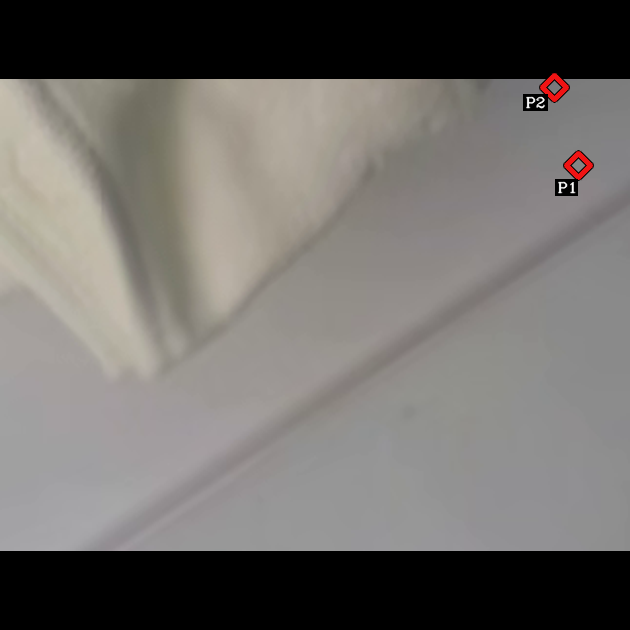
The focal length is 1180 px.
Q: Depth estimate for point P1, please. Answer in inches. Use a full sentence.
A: Relative to the camera, point P1 sits at a depth of 15.0 in.
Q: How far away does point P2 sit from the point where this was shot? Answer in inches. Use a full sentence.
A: In camera coordinates, point P2 has a depth of 14.9 in.
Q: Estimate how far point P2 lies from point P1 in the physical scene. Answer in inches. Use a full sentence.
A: As the crow flies, point P1 to point P2 is 1.0 in.
